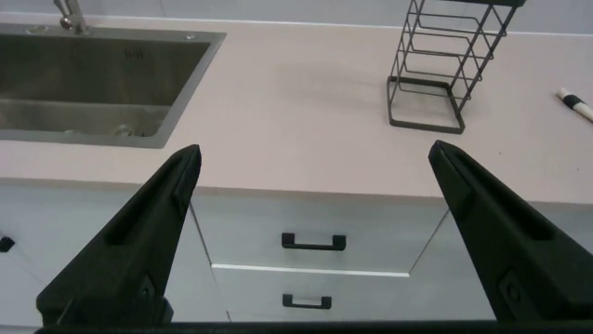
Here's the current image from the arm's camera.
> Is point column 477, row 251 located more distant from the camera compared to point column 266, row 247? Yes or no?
no
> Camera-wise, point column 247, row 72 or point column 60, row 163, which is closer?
point column 60, row 163
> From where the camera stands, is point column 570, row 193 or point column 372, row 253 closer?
point column 570, row 193
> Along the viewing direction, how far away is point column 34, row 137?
about 0.454 m
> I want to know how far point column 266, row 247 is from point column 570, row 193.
about 0.446 m
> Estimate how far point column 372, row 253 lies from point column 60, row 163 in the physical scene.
about 0.490 m
